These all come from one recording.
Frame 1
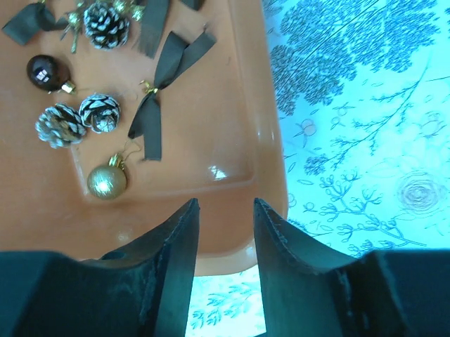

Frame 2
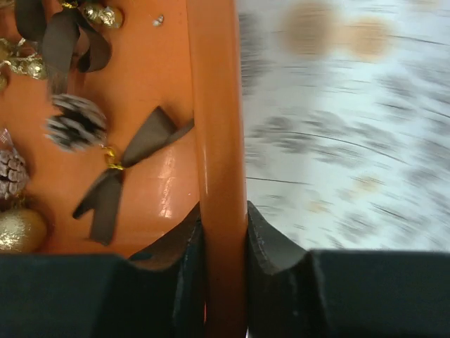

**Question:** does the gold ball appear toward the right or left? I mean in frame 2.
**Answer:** left

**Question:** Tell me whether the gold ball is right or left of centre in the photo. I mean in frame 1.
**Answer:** left

